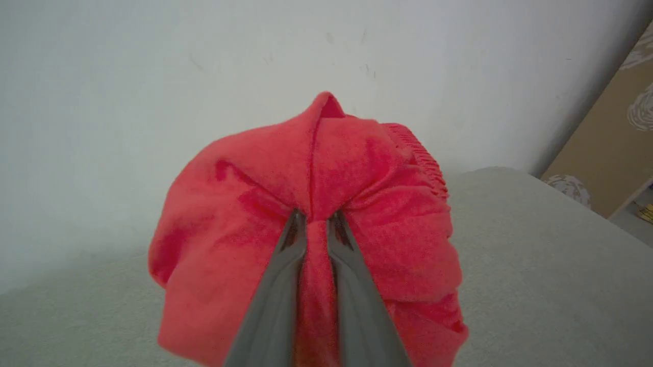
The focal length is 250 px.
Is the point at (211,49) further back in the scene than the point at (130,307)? Yes
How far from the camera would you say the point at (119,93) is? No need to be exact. The point at (119,93) sits about 33 centimetres away.
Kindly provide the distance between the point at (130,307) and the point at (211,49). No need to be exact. It comes to 34 centimetres.
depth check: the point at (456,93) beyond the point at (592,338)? Yes
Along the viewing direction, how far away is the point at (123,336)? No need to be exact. Its depth is about 25 centimetres.
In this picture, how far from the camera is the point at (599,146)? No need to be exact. Around 74 centimetres.
